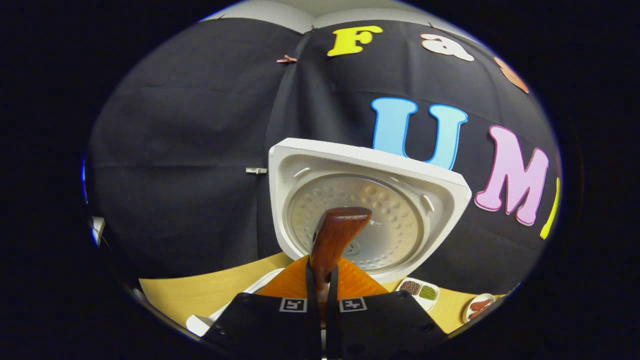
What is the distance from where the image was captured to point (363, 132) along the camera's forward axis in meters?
0.553

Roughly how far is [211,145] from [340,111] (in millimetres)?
617

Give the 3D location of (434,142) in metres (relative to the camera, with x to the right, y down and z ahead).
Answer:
(0.382, -0.158, 0.426)

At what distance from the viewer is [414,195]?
15.2 centimetres

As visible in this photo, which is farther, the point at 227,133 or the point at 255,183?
the point at 255,183

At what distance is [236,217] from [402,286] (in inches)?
33.93

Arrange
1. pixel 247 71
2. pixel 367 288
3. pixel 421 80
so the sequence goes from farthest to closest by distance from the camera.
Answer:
pixel 247 71 > pixel 421 80 > pixel 367 288

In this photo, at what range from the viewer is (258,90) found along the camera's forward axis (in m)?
0.726

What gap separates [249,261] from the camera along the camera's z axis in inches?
34.36

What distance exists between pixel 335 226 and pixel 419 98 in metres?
0.594

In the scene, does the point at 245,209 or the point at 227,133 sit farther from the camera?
the point at 245,209

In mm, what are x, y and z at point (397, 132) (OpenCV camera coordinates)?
(265, -202, 488)

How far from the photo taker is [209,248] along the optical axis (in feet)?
2.153

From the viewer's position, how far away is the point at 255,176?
33.50 inches

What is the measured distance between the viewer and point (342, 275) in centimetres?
9.3

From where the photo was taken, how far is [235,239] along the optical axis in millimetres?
791

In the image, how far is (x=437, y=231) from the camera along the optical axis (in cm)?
14.9

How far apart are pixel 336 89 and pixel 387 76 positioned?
0.226 metres

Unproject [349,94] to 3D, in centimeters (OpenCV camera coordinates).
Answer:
(11.2, -40.4, 54.2)

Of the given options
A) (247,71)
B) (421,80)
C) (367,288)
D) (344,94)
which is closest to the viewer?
(367,288)

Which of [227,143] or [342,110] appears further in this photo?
[227,143]

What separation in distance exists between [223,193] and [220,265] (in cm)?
51.7

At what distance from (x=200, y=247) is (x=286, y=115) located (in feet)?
2.968
